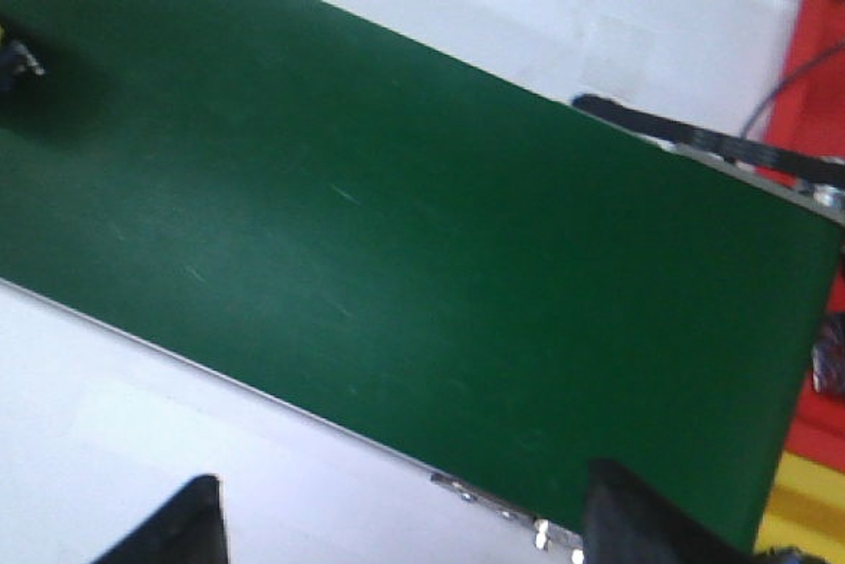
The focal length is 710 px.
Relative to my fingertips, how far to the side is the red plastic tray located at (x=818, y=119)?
Right 209 mm.
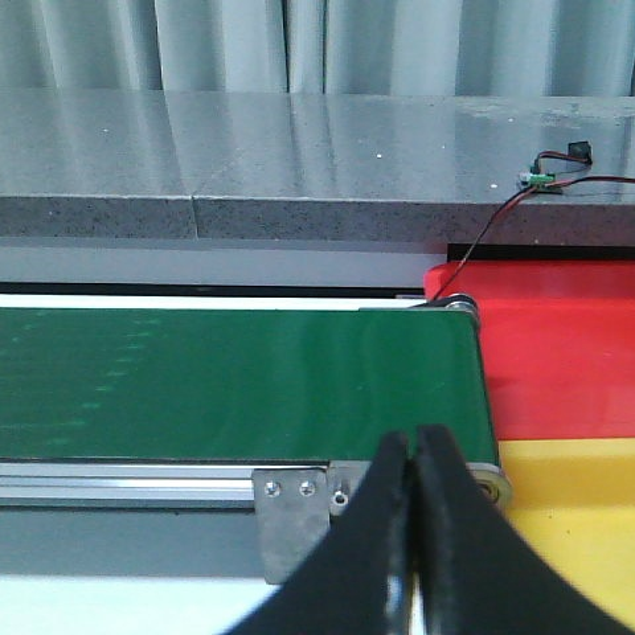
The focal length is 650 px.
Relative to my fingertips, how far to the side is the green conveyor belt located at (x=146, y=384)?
Left 143 mm.
